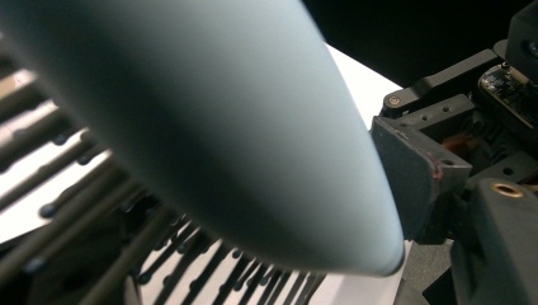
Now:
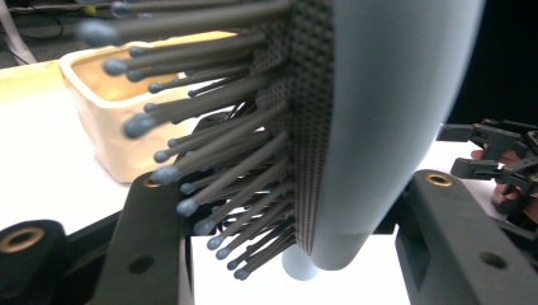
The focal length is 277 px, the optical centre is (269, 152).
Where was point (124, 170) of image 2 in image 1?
out of view
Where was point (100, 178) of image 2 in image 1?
out of view
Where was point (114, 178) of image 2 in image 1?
out of view
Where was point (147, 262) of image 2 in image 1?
on the gripper
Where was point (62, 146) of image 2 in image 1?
out of view
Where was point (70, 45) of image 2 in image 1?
out of view
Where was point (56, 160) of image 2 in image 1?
out of view
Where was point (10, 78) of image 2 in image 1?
out of view
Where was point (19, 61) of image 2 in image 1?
out of view
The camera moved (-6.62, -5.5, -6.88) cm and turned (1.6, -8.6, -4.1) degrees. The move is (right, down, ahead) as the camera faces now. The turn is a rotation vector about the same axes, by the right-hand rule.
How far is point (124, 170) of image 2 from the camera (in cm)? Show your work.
In image 1: out of view, so can't triangulate
Estimated depth: about 25.7 cm
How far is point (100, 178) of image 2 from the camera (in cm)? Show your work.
In image 1: out of view, so can't triangulate
Estimated depth: about 27.9 cm
